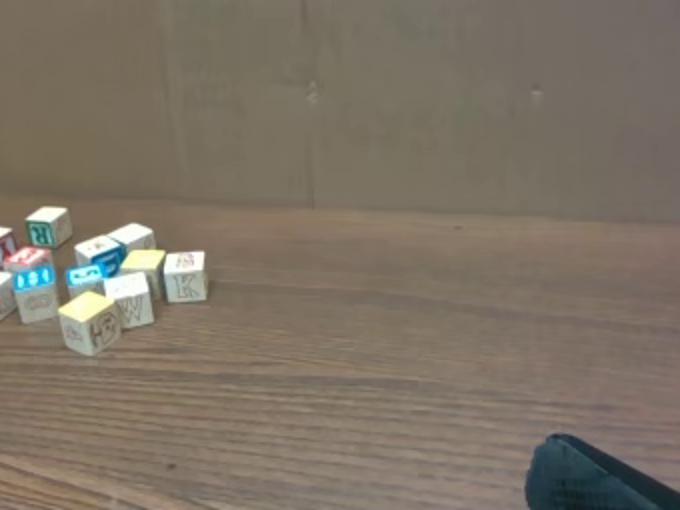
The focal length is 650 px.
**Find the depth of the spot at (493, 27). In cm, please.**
Its depth is about 56 cm.

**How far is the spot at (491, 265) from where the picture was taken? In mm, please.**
Close to 544 mm.

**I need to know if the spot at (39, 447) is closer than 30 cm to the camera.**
No.

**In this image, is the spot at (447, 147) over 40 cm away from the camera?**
Yes.

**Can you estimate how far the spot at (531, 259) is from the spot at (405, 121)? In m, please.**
roughly 0.16 m

